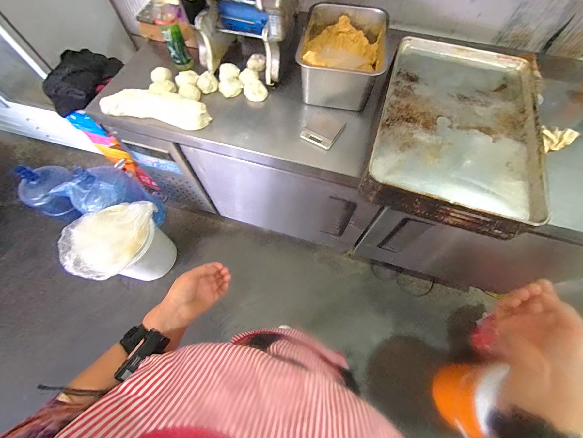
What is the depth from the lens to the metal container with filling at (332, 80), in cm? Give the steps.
Opposite edges: (343, 4), (343, 110)
True size across the view ≈ 35.7 cm
Apparent size = 110 - 4 = 106 px
Focal length ≈ 250 px
Distance from the camera = focal length × true size / apparent size = 250 × 35.7 / 106 = 84.2 cm
